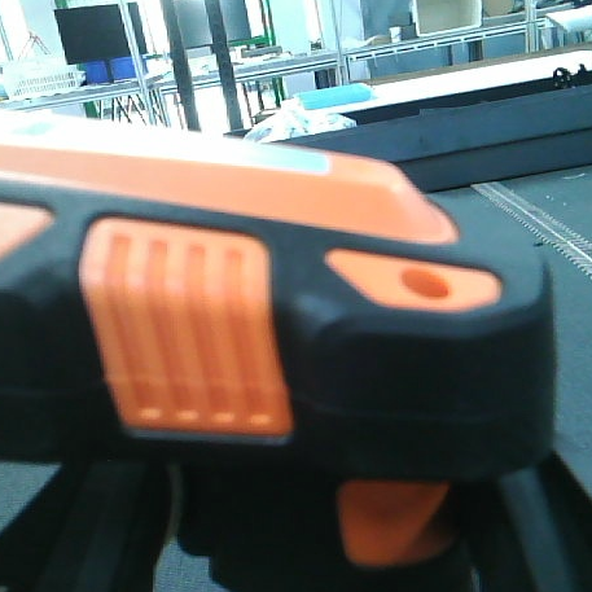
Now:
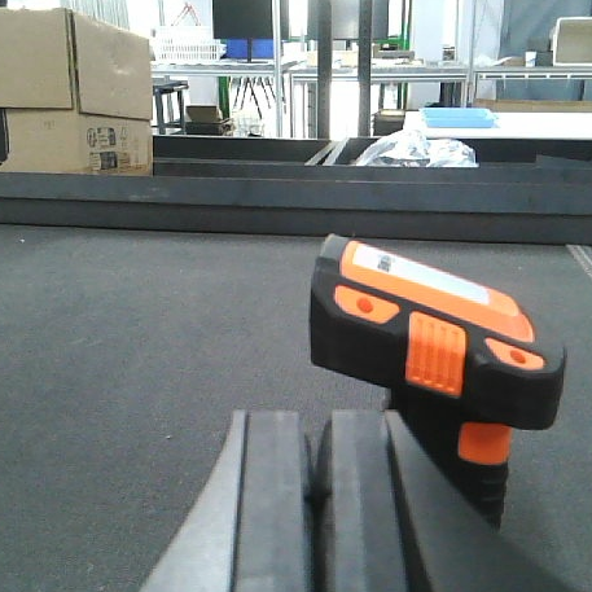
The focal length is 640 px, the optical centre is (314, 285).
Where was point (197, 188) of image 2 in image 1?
hidden
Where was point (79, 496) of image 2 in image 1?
out of view
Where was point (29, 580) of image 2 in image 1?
out of view
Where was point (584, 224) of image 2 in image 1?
[487, 157]
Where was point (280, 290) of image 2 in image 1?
hidden
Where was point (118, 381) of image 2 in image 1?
out of view
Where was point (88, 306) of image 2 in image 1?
out of view
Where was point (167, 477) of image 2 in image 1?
out of view
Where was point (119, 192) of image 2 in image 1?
out of view
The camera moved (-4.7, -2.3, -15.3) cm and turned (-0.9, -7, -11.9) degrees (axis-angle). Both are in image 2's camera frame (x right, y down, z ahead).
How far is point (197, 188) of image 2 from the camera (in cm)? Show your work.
Same point in image 1: hidden, so can't triangulate
Estimated depth ≈ 89.9 cm
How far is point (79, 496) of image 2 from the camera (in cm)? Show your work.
Same point in image 1: out of view, so can't triangulate
Estimated depth ≈ 40.6 cm
